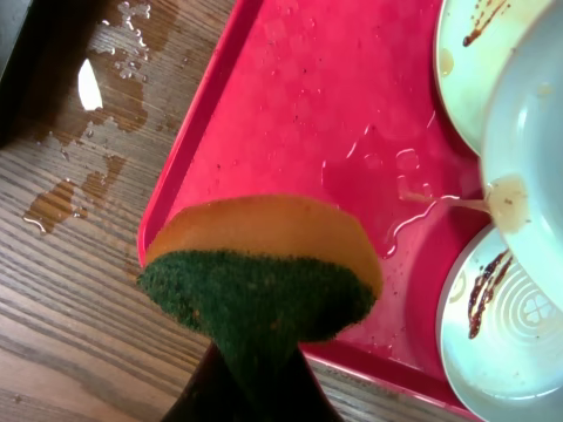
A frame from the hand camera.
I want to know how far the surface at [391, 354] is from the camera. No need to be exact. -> 29cm
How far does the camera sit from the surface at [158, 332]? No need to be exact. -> 25cm
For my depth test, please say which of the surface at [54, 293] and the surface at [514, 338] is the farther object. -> the surface at [514, 338]
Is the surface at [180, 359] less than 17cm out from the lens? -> no
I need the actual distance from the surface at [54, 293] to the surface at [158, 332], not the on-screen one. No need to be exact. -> 7cm
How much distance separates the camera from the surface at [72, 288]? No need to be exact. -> 24cm
